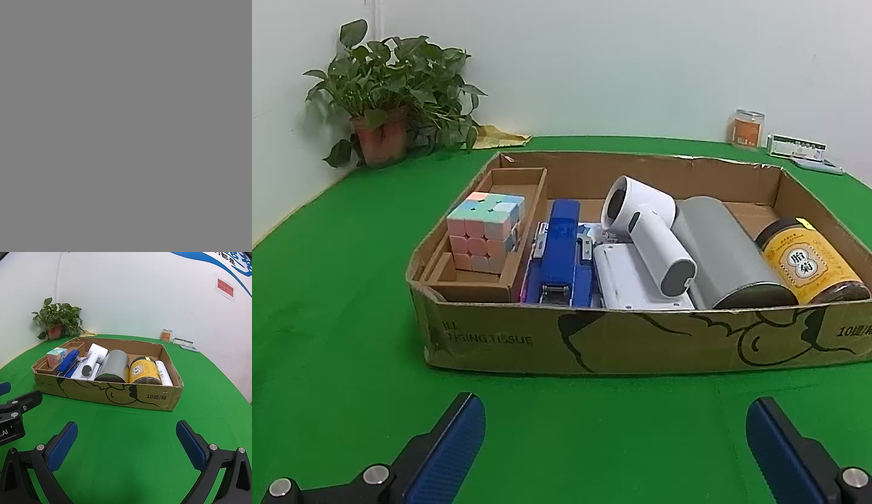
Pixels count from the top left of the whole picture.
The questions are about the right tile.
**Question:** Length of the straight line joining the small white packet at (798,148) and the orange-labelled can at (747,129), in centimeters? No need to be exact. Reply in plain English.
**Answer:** distance from the small white packet at (798,148) to the orange-labelled can at (747,129) is roughly 15 cm

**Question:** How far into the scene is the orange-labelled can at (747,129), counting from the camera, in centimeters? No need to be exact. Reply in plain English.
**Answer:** From the viewpoint of this photo, the orange-labelled can at (747,129) is 86 cm away.

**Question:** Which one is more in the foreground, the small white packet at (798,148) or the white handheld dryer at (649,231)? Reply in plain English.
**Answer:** Comparing the small white packet at (798,148) with the white handheld dryer at (649,231), the nearer to the camera is the white handheld dryer.

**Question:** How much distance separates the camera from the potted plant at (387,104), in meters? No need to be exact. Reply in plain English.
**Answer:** Looking through the camera, the potted plant at (387,104) is about 0.80 m away.

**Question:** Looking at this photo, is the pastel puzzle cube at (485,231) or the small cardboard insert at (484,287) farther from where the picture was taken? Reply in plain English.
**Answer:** From the camera's viewpoint, the farther of the pastel puzzle cube at (485,231) and the small cardboard insert at (484,287) is the pastel puzzle cube.

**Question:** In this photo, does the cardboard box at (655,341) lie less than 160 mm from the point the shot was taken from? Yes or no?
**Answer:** No.

